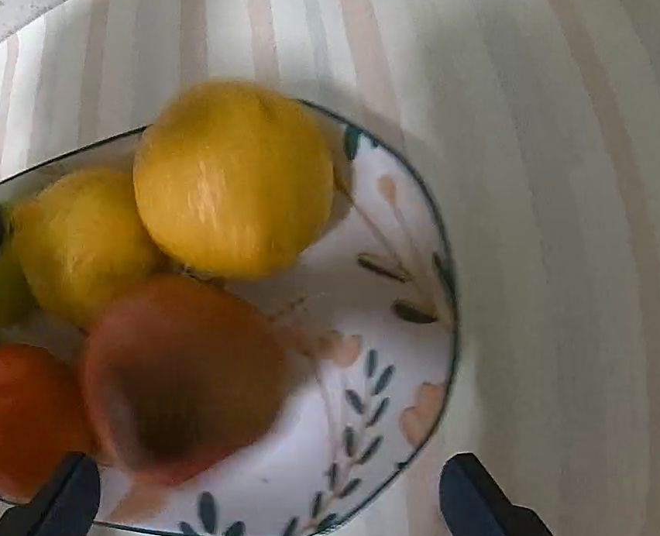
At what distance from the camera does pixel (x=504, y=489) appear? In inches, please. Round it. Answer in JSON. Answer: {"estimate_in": 6}
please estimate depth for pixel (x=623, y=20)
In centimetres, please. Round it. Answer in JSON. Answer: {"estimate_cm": 17}
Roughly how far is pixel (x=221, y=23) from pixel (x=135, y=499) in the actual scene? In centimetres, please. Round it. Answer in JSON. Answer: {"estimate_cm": 22}
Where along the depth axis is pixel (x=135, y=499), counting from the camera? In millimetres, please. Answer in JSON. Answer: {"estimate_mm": 160}
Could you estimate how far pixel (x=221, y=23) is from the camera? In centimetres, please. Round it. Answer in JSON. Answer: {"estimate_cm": 21}
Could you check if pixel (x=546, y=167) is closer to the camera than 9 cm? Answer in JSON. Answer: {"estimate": false}
